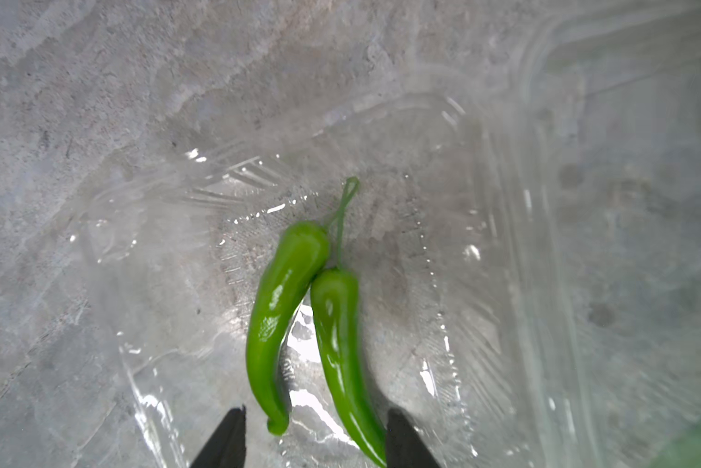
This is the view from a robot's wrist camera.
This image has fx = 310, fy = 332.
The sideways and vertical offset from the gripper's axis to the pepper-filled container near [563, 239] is 10.1 centimeters right and 3.2 centimeters up.
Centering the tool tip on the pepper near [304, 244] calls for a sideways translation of 0.9 centimeters left.
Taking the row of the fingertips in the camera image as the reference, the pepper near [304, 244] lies above it.
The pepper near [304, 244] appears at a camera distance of 13.0 centimeters.
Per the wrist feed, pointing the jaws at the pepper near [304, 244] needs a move up.
